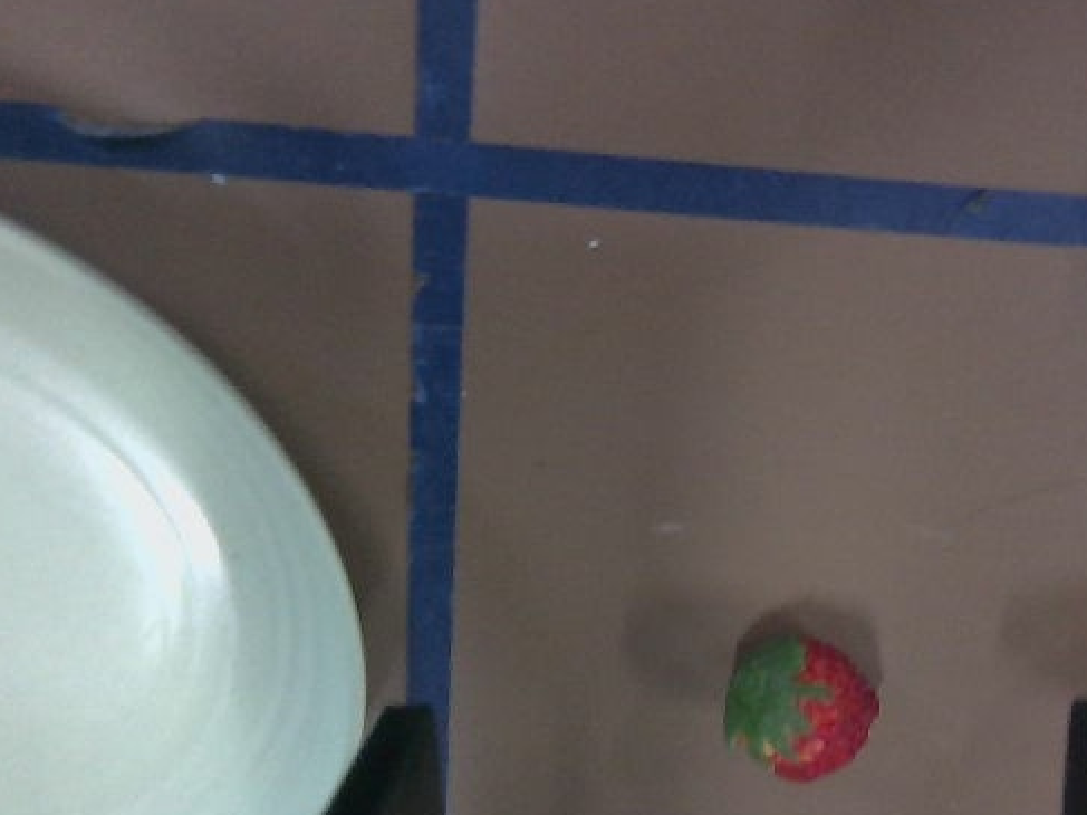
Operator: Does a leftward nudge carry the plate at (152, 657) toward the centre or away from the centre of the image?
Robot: Away from the centre.
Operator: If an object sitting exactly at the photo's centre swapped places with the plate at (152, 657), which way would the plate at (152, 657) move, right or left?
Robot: Right.
